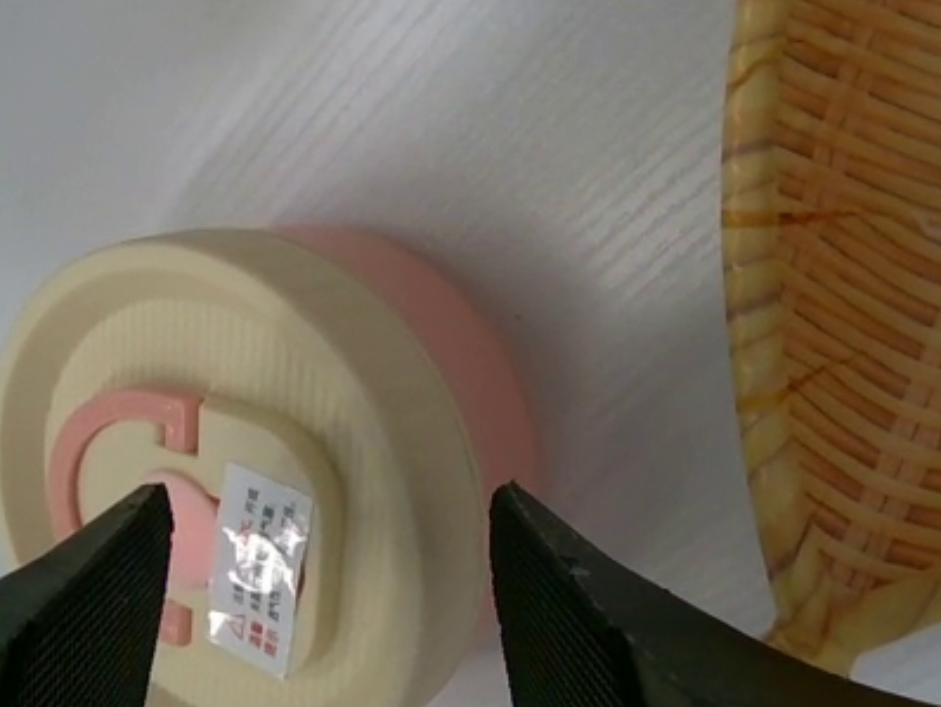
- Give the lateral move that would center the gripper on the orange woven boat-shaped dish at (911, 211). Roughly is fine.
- right: 10 cm
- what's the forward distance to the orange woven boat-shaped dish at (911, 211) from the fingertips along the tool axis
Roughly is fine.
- roughly 4 cm
